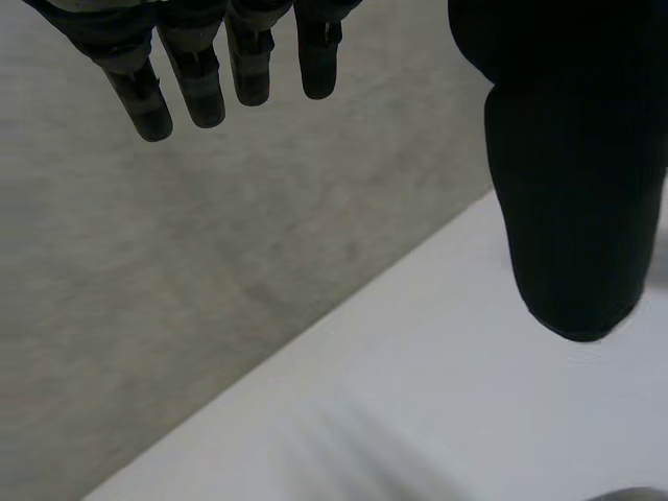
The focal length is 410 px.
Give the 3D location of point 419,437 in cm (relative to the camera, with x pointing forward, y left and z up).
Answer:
(40.6, -8.4, -18.3)

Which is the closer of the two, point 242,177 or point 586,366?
point 586,366

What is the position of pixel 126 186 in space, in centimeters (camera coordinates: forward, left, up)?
(59.4, 30.3, 9.9)

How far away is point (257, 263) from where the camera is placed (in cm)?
68.2

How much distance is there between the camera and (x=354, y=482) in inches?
15.66

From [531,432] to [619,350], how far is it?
119 millimetres

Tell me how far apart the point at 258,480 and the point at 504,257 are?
451mm

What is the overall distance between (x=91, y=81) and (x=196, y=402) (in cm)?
50.0

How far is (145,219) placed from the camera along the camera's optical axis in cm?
60.7

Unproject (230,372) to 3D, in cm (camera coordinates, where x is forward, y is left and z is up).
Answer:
(67.2, 17.2, -19.4)

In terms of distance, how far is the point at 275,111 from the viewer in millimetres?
680

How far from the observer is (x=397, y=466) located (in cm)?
39.0

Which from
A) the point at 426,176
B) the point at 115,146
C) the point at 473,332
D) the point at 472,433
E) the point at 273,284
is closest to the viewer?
the point at 472,433

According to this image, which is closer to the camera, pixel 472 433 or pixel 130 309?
pixel 472 433

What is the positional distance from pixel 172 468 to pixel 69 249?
0.333 meters

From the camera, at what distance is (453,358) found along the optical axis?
1.575 feet

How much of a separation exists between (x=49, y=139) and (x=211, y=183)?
0.219 metres

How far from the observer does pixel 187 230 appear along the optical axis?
633 millimetres

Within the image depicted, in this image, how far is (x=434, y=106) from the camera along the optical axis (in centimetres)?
81.5

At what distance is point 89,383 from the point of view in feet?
1.928

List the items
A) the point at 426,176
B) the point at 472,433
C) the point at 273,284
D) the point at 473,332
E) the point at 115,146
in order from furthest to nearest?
the point at 426,176, the point at 273,284, the point at 115,146, the point at 473,332, the point at 472,433

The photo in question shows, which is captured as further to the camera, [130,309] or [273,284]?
[273,284]

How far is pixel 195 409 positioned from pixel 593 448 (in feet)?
1.796
